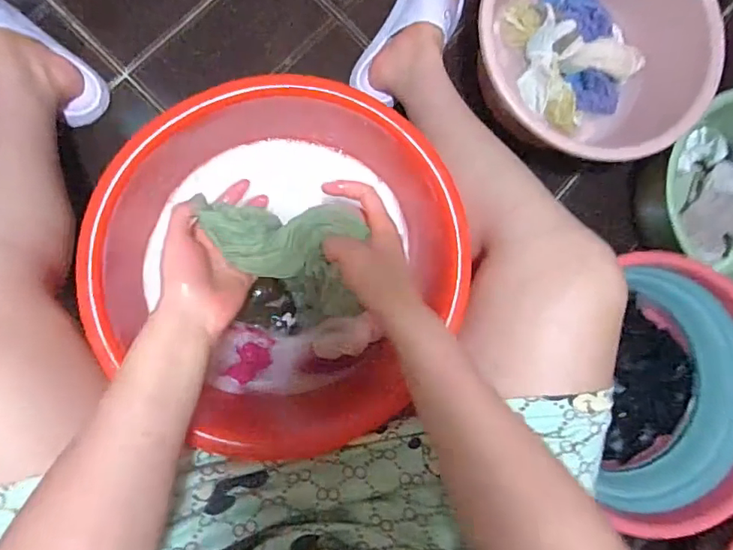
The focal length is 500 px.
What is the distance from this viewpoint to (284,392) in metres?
0.581

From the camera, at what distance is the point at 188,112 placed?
44.4 centimetres

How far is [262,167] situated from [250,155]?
0.067 feet

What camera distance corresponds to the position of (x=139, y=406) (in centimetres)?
35.5

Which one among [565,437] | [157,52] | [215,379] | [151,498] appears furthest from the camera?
[157,52]

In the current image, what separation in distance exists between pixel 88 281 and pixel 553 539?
1.340ft

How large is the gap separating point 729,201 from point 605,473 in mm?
468

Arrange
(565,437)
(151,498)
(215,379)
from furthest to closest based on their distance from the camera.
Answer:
(215,379) → (565,437) → (151,498)

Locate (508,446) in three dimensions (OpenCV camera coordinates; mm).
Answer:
(98, 118, 368)

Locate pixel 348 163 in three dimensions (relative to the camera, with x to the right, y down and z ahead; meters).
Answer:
(-0.023, -0.137, 0.589)

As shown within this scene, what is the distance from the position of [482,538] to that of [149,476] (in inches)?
9.17

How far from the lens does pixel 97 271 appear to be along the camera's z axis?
0.434 meters

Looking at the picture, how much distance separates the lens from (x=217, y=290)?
418 millimetres

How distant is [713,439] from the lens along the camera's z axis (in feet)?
2.502

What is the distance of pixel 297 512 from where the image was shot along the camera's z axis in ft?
1.583

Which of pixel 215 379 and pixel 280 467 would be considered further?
pixel 215 379

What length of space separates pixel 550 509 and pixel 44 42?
0.812 meters

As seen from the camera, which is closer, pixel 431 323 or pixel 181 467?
pixel 431 323

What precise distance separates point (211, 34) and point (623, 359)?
0.817 metres

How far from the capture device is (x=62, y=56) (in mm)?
667

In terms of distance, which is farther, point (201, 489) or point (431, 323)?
point (201, 489)

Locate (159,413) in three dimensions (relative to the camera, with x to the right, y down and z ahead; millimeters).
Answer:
(-149, 98, 362)

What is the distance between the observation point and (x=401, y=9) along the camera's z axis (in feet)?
2.378
